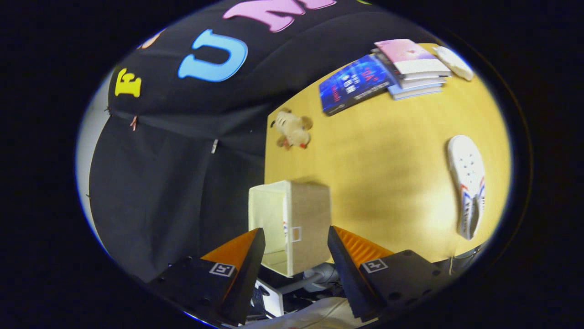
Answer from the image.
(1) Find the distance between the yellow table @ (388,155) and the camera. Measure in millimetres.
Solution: It's about 326 mm away.
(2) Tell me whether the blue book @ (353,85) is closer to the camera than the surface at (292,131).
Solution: Yep.
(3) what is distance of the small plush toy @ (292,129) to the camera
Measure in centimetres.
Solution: Approximately 55.1 cm.
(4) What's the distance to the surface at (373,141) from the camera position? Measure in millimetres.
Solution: Around 362 mm.
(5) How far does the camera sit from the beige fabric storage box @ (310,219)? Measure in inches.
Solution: Somewhere near 13.8 in.
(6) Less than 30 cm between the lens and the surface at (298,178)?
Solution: Nope.
